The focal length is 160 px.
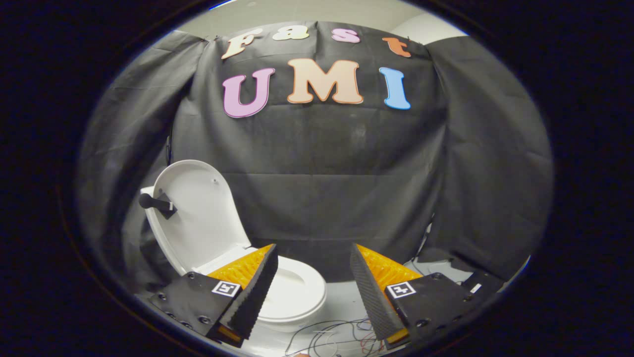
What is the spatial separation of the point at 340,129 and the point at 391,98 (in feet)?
1.078

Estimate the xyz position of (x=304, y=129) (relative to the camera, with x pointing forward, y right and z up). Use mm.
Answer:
(678, -66, 280)

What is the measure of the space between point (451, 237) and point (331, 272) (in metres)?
0.785

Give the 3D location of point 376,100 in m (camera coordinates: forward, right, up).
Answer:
(0.639, 0.269, 0.457)

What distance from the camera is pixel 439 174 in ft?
2.438

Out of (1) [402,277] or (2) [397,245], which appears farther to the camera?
(2) [397,245]

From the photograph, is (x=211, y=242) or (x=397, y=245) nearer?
(x=211, y=242)

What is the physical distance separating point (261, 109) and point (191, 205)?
0.556 metres

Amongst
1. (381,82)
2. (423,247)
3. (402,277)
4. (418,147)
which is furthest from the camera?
(423,247)

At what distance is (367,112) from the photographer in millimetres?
658

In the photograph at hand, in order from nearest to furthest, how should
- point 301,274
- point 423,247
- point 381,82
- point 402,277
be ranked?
point 402,277 < point 301,274 < point 381,82 < point 423,247

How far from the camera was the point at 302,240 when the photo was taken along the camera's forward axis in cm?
81.0

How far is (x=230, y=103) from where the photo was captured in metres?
0.627

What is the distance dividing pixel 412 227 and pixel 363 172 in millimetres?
485

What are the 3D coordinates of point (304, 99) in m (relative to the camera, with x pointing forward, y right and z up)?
(0.627, -0.064, 0.433)

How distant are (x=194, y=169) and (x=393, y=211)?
0.899m

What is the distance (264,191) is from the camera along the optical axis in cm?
74.6

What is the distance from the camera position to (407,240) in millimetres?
817

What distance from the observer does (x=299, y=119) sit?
2.179 feet

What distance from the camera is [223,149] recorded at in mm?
689

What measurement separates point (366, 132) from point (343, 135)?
0.111 meters

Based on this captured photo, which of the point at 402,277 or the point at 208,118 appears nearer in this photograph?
the point at 402,277

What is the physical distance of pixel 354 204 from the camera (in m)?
0.775
